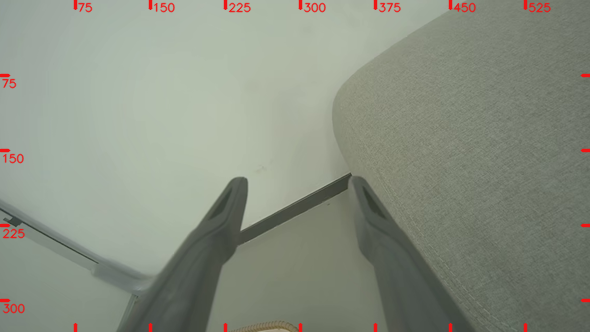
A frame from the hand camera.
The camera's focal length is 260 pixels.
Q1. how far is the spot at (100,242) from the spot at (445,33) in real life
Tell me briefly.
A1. It's about 105.6 cm.

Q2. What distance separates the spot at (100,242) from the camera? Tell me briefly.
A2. 82.4 cm, roughly.

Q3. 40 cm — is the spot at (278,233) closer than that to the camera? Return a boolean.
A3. False

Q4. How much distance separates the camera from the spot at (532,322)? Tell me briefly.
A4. The depth is 14.0 cm.

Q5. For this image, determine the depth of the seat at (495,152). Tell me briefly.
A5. Somewhere near 21.2 cm.

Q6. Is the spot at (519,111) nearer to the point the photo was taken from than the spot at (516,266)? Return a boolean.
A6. False

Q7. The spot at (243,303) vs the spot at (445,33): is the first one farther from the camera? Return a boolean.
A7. True

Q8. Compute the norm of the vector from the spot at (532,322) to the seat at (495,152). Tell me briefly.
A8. It comes to 13.4 cm.

